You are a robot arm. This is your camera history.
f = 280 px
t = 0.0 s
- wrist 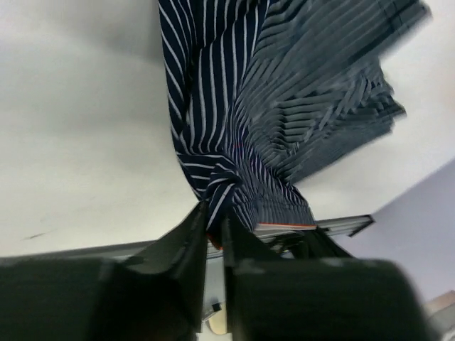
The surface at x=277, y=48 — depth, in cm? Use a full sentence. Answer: Looking through the camera, the surface at x=277, y=48 is about 19.4 cm away.
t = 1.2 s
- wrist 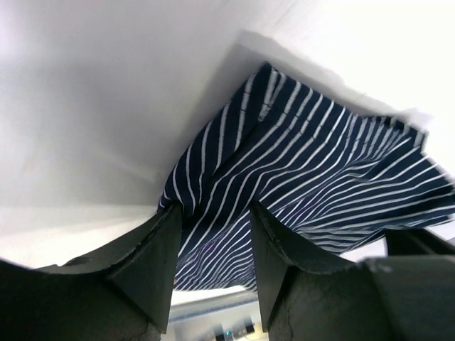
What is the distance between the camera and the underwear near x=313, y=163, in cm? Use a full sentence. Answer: The camera is separated from the underwear near x=313, y=163 by 14.5 cm.
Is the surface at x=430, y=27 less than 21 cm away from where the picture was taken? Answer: yes
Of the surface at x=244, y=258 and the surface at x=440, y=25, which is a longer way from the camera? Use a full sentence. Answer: Comparing how far the surface at x=244, y=258 and the surface at x=440, y=25 are from the camera, the farther is the surface at x=244, y=258.
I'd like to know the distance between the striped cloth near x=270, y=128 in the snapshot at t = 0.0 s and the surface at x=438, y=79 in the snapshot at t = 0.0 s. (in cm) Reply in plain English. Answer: Straight-line distance, the striped cloth near x=270, y=128 in the snapshot at t = 0.0 s to the surface at x=438, y=79 in the snapshot at t = 0.0 s: 21.9 cm.
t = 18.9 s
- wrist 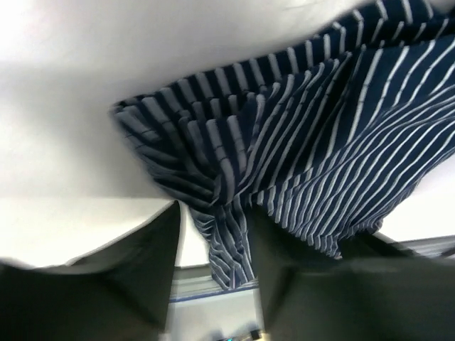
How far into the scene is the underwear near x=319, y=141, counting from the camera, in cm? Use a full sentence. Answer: Judging by eye, the underwear near x=319, y=141 is 12.5 cm from the camera.
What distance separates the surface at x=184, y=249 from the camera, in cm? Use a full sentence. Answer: From where the picture was taken, the surface at x=184, y=249 is about 21.6 cm away.
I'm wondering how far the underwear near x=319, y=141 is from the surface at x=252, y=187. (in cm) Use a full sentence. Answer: The distance from the surface at x=252, y=187 to the underwear near x=319, y=141 is 3.8 cm.
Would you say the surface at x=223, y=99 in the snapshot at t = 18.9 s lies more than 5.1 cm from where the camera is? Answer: yes
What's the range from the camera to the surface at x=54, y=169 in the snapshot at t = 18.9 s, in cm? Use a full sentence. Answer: The distance from the camera to the surface at x=54, y=169 in the snapshot at t = 18.9 s is 11.6 cm.
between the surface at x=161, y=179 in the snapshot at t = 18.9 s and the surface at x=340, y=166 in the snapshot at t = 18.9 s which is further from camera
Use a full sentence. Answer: As for the surface at x=161, y=179 in the snapshot at t = 18.9 s and the surface at x=340, y=166 in the snapshot at t = 18.9 s, the farther away is the surface at x=340, y=166 in the snapshot at t = 18.9 s.
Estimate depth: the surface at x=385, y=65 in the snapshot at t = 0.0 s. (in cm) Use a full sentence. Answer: From the lens, the surface at x=385, y=65 in the snapshot at t = 0.0 s is about 25.7 cm away.
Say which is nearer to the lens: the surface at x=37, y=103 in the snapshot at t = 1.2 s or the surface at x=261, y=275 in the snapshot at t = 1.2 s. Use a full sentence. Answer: Comparing the surface at x=37, y=103 in the snapshot at t = 1.2 s with the surface at x=261, y=275 in the snapshot at t = 1.2 s, the nearer to the camera is the surface at x=37, y=103 in the snapshot at t = 1.2 s.
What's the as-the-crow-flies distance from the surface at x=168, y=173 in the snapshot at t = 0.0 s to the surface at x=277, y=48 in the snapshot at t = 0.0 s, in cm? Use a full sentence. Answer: From the surface at x=168, y=173 in the snapshot at t = 0.0 s to the surface at x=277, y=48 in the snapshot at t = 0.0 s it is 14.4 cm.
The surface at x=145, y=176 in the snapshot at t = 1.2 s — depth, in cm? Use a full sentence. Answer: From where the picture was taken, the surface at x=145, y=176 in the snapshot at t = 1.2 s is about 12.3 cm away.
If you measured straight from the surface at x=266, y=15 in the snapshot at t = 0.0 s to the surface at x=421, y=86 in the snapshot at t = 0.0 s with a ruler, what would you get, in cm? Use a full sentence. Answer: The surface at x=421, y=86 in the snapshot at t = 0.0 s lies at a distance from the surface at x=266, y=15 in the snapshot at t = 0.0 s of about 24.4 cm.
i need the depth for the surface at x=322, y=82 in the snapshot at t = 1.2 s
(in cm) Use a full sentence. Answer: Judging by eye, the surface at x=322, y=82 in the snapshot at t = 1.2 s is 11.0 cm from the camera.
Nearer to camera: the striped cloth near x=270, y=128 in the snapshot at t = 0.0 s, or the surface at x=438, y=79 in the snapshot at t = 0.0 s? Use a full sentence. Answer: Comparing the striped cloth near x=270, y=128 in the snapshot at t = 0.0 s with the surface at x=438, y=79 in the snapshot at t = 0.0 s, the nearer to the camera is the striped cloth near x=270, y=128 in the snapshot at t = 0.0 s.
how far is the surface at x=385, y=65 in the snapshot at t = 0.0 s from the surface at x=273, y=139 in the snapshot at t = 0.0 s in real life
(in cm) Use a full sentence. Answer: In the real scene, the surface at x=273, y=139 in the snapshot at t = 0.0 s and the surface at x=385, y=65 in the snapshot at t = 0.0 s are separated by 12.3 cm, point to point.
